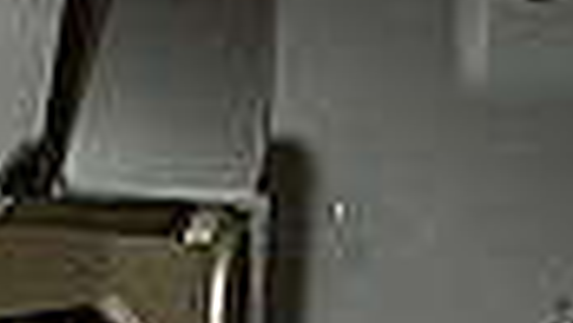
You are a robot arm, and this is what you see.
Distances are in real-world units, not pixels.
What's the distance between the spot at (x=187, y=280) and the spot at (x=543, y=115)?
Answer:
approximately 0.255 metres
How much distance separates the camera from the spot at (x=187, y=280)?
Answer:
approximately 0.329 metres
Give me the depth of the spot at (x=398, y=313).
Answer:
approximately 0.390 metres
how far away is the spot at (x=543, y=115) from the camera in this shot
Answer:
approximately 0.417 metres
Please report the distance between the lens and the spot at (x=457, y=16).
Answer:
approximately 0.441 metres
